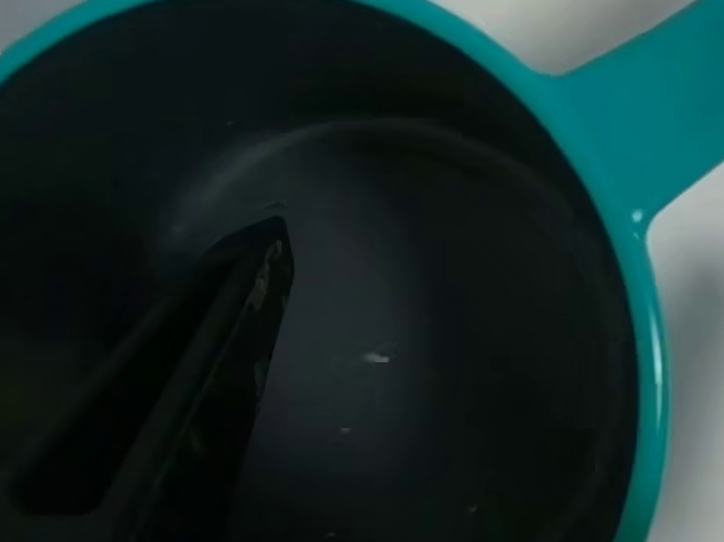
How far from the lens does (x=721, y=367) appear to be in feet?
0.550

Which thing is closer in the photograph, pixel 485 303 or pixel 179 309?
pixel 179 309

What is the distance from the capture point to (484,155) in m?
0.182

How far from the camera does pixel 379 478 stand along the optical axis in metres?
0.185

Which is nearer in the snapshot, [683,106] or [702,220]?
[683,106]

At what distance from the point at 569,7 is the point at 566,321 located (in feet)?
0.221

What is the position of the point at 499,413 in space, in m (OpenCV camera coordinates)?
(0.028, 0.029, 0.178)

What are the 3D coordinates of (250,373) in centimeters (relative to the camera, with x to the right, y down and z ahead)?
(-1.2, 1.2, 10.9)

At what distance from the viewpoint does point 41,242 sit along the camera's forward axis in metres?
0.171

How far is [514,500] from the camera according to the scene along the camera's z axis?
0.570 feet

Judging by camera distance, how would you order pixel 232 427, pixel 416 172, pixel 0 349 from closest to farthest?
pixel 232 427 < pixel 0 349 < pixel 416 172

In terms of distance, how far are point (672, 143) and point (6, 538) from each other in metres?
0.088

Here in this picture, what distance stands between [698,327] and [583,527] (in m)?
0.046

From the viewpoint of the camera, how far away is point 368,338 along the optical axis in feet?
0.624

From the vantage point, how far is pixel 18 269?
16.8cm

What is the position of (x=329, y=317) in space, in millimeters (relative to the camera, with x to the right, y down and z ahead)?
(-6, 10, 193)

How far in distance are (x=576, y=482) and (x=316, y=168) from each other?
0.279 ft

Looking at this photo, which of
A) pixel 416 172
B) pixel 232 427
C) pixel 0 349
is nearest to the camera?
pixel 232 427

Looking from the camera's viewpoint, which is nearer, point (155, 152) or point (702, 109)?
point (702, 109)

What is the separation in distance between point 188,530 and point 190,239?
112mm

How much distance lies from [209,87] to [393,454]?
8.0 centimetres

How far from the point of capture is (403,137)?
18.8 cm

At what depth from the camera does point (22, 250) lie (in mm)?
167
